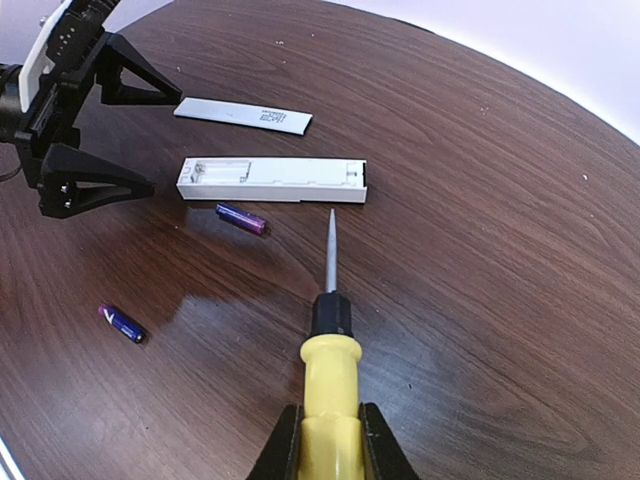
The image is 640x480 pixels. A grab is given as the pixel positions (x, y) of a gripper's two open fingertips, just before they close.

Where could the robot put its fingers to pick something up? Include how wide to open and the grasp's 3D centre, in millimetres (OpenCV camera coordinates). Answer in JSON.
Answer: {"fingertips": [[111, 342], [134, 306]], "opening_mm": 33, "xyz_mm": [-147, 63, 212]}

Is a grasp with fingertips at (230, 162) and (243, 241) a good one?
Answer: Yes

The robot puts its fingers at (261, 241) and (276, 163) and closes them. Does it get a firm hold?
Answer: Yes

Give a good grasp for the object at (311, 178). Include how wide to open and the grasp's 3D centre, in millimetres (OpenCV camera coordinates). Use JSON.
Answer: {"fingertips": [[270, 152], [301, 226]], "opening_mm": 82, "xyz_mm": [-33, -42, 270]}

